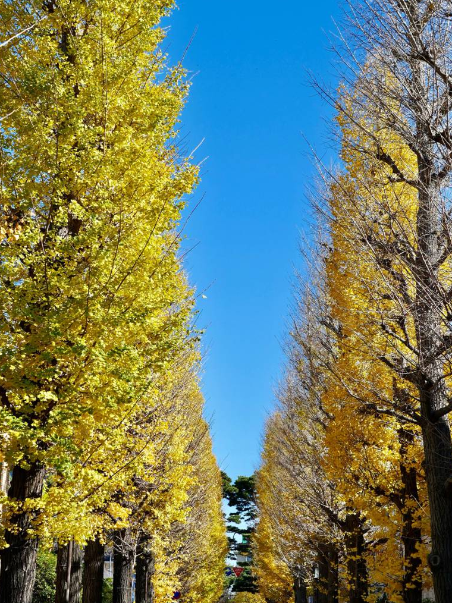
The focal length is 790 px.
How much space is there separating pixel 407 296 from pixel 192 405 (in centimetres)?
1710

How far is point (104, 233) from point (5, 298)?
1.42 meters

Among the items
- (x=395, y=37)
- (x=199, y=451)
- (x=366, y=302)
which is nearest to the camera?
(x=395, y=37)

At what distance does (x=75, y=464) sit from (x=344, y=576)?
45.6 feet

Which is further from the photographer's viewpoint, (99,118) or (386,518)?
(386,518)

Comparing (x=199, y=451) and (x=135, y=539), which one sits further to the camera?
(x=199, y=451)

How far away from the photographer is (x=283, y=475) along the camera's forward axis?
30211 millimetres

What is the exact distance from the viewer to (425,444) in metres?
11.5

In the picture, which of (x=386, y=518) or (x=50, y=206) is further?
(x=386, y=518)

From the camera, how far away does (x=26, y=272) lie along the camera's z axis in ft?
32.0

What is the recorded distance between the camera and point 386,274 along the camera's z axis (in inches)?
465

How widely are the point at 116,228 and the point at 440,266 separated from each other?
4.67 metres

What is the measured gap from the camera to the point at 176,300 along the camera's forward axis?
37.2 feet

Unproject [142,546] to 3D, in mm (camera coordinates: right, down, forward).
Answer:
(-2466, 7218, 23295)

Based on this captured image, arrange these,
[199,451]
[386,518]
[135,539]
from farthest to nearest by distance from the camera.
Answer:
[199,451], [135,539], [386,518]

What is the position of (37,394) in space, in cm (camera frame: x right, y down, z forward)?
(-212, 105, 888)

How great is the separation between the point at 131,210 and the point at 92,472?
3299 mm

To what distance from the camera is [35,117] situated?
378 inches

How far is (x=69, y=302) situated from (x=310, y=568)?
2526 centimetres

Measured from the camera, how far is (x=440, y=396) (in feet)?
36.9

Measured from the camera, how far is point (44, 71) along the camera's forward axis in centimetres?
966

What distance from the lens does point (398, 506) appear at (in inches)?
648

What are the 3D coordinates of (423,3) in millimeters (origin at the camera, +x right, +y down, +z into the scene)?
(2408, -3635, 9626)
